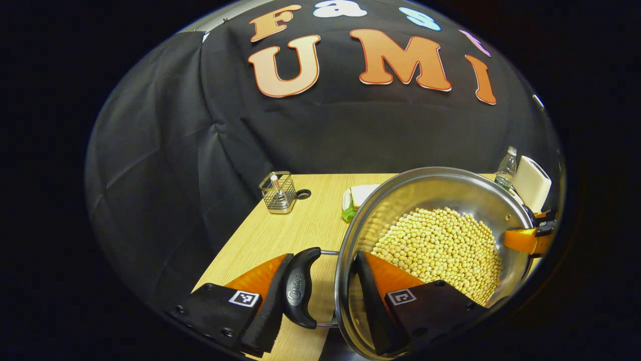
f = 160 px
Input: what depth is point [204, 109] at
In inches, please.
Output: 18.6 inches, roughly.
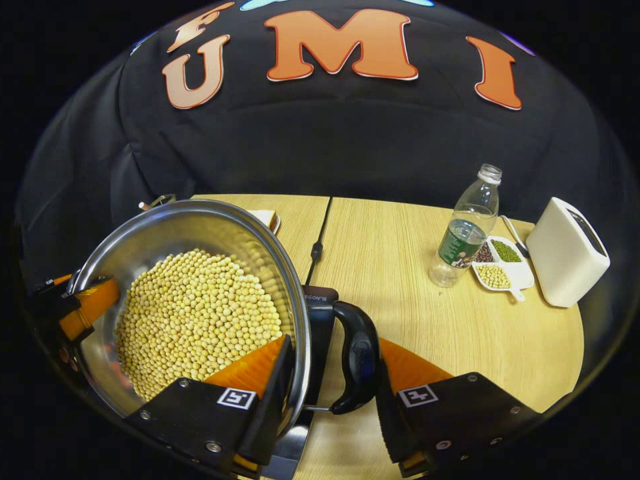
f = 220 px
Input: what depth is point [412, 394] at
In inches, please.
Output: 2.3 inches, roughly.
